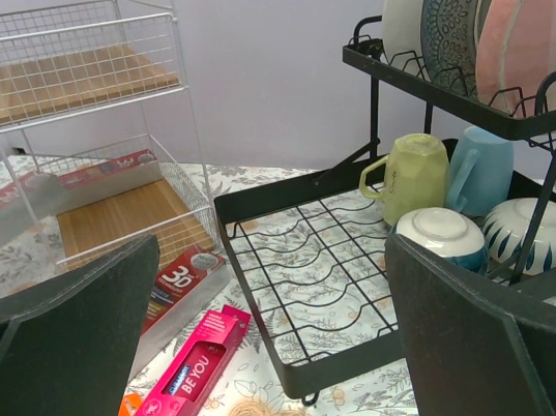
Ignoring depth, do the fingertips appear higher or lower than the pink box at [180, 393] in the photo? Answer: higher
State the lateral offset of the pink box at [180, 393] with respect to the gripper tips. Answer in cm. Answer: left by 8
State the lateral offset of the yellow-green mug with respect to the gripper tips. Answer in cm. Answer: right by 17
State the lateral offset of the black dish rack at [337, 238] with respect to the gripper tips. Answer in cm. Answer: right by 9
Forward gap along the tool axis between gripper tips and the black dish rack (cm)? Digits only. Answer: 23
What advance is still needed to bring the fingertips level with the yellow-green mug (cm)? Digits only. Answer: 26
